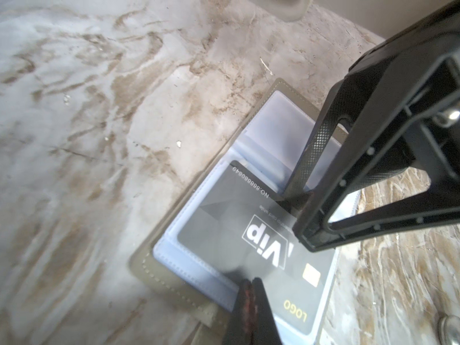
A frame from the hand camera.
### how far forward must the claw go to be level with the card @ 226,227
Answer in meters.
0.017 m

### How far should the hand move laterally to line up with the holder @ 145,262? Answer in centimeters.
left by 4.9 cm

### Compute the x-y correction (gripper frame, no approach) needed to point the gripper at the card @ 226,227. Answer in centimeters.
left by 1.3 cm, up by 2.2 cm

